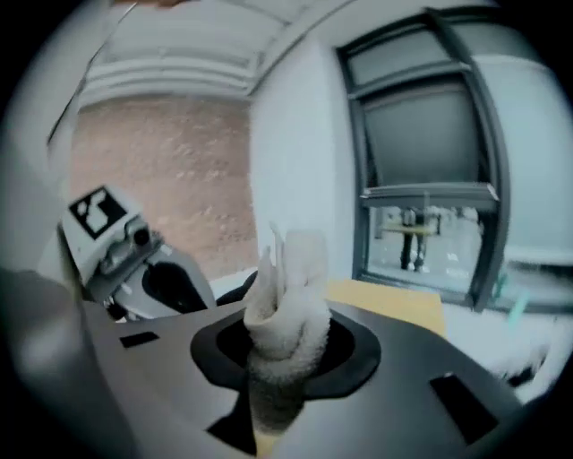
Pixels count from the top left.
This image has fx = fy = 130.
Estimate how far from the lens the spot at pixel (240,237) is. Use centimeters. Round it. The spot at pixel (240,237) sits about 142 cm away.
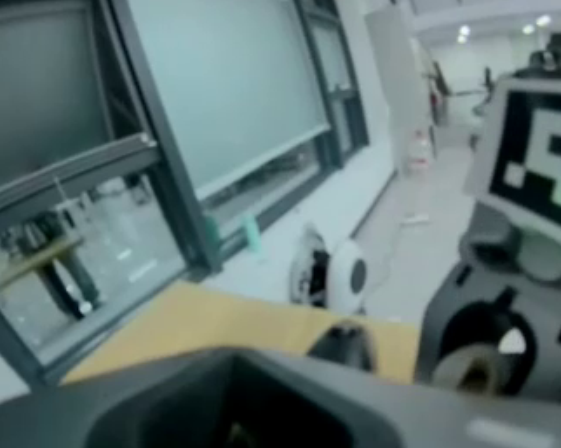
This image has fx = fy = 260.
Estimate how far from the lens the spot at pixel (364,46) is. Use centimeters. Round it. The spot at pixel (364,46) sits about 232 cm away.
